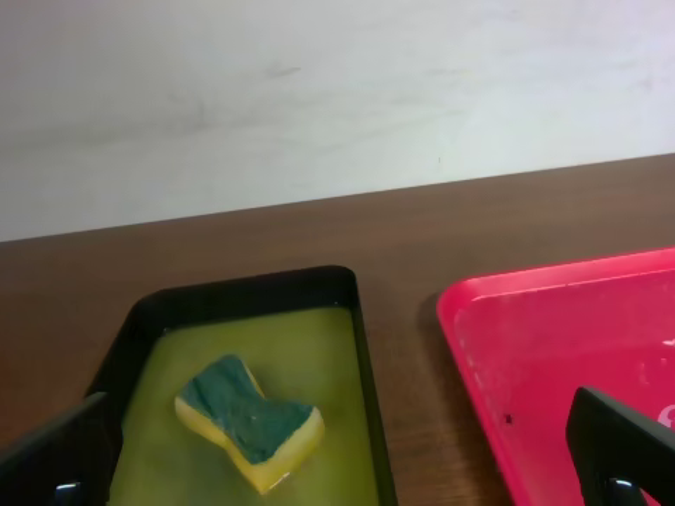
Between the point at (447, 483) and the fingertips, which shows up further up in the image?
The fingertips
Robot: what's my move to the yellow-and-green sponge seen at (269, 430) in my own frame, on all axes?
Left: 44 millimeters; down: 136 millimeters; forward: 122 millimeters
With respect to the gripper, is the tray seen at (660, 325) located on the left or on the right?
Right
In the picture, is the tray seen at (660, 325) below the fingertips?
No
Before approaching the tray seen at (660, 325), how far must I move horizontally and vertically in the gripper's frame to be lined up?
Right: 235 millimeters; down: 125 millimeters
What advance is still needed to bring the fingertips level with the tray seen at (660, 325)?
~211 millimeters
